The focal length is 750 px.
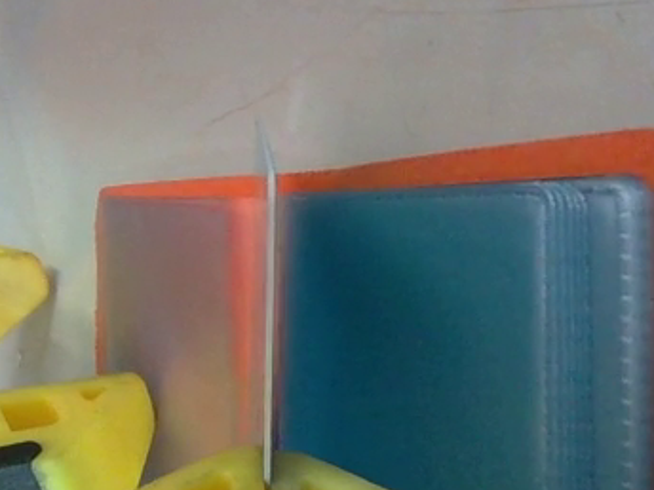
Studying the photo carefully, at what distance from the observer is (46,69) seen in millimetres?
229

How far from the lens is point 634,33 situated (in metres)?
0.098

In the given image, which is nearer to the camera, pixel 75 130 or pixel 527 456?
pixel 527 456

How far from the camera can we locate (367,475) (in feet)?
0.377

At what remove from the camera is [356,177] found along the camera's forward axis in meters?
0.131

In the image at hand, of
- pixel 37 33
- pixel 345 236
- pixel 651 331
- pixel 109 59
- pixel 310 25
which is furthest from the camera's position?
pixel 37 33

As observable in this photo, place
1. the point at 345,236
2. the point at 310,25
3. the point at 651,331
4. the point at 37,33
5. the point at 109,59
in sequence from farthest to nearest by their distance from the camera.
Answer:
the point at 37,33 > the point at 109,59 > the point at 310,25 > the point at 345,236 > the point at 651,331

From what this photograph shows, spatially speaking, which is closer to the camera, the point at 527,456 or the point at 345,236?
the point at 527,456

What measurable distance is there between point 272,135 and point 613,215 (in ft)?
0.253

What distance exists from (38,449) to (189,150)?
75 mm

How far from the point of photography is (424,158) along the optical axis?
0.121 meters

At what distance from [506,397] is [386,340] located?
2.1 cm

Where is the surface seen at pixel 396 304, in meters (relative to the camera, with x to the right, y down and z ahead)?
(0.010, 0.009, 0.109)

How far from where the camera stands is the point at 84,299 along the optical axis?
0.207 m

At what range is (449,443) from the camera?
10.2 cm

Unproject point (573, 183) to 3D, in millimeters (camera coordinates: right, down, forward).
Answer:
(29, -8, 93)

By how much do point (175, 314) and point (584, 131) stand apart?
0.094 m

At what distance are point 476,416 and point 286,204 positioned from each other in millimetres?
52

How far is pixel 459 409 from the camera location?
0.101m

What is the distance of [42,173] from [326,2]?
130 millimetres

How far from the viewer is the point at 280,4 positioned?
0.148 meters

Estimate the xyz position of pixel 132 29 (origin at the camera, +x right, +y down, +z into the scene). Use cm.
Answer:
(-5.1, -5.7, 19.0)

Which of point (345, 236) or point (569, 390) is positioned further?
point (345, 236)
